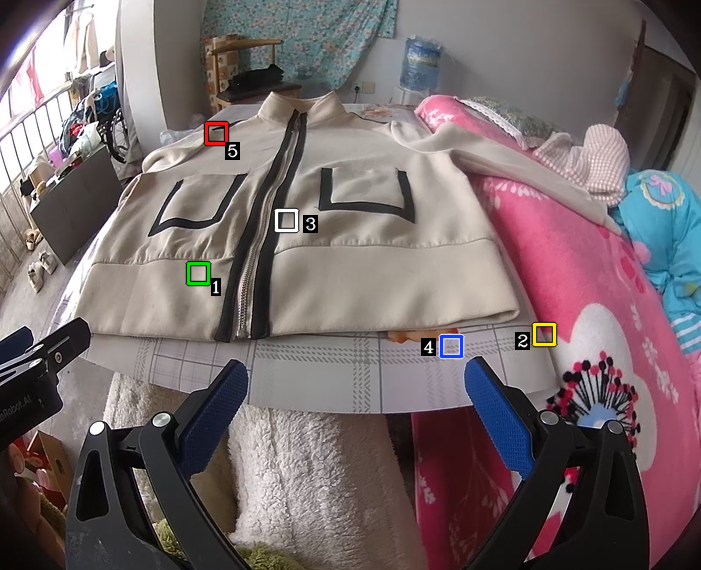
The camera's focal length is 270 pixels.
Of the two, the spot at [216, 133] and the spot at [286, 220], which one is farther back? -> the spot at [216, 133]
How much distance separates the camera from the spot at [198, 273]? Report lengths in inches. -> 8 inches
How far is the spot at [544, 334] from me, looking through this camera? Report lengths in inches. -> 8 inches
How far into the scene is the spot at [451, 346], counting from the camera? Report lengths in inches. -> 8 inches
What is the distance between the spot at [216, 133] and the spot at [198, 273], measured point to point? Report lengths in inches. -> 14 inches
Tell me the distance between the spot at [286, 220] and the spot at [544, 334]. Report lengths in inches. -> 11 inches
